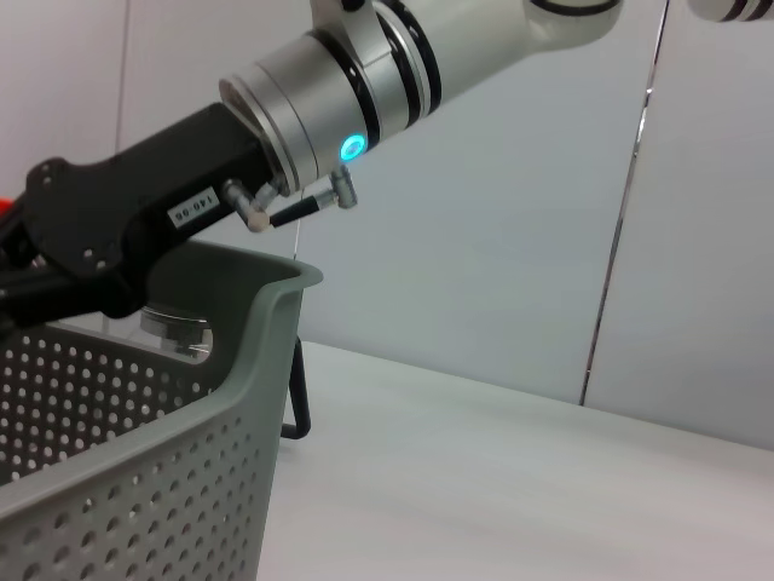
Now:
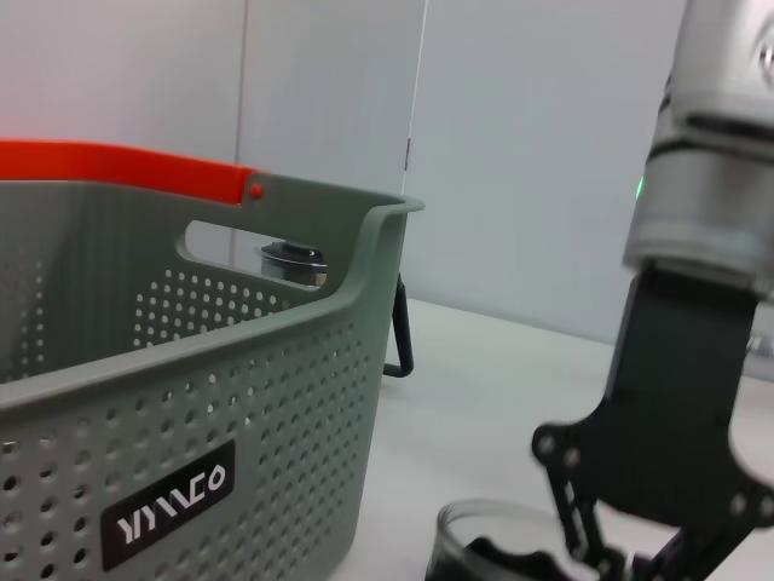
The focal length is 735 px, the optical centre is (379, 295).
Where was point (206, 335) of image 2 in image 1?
[48, 473]
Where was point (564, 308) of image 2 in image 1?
[463, 351]
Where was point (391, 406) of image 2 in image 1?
[287, 470]
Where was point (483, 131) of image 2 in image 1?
[380, 171]
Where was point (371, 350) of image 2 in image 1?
[262, 442]
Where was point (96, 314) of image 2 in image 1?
out of view
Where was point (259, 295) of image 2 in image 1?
[134, 368]
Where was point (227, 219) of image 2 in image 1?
hidden
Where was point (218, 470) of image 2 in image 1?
out of view
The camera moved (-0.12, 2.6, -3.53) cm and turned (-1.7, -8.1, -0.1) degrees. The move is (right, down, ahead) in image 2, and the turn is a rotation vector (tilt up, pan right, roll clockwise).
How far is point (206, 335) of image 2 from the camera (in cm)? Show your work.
Match in image 1: (48, 473)
Lens distortion: small
Corrected for the turn = (48, 473) rotated by (1.7, 8.1, 0.1) degrees = (168, 441)
Disparity in y = 441 − 335 = 106 px
Pixels from centre = 441 − 295 = 146 px
Depth = (focal length × move down − pixels from centre × move ahead) / disparity = (735 × 2.6 − 146 × (-3.53)) / 106 = (1911 − (-515.38)) / 106 = 2426.38 / 106 = 22.9 cm
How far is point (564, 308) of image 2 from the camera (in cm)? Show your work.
Match in image 1: (463, 351)
Lens distortion: small
Corrected for the turn = (463, 351) rotated by (1.7, 8.1, 0.1) degrees = (570, 331)
Disparity in y = 331 − 308 = 23 px
Pixels from centre = 331 − 295 = 36 px
Depth = (focal length × move down − pixels from centre × move ahead) / disparity = (735 × 2.6 − 36 × (-3.53)) / 23 = (1911 − (-127.08)) / 23 = 2038.08 / 23 = 88.6 cm
